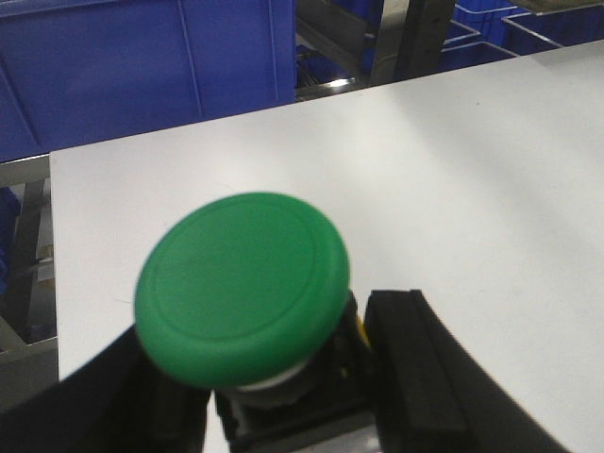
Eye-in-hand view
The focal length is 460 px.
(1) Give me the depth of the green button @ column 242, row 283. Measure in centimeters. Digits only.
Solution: 7.7
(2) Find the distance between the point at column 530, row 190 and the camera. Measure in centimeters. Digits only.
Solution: 45.9
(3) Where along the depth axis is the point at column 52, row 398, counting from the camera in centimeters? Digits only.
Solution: 7.5
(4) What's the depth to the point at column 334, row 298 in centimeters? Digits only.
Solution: 7.8
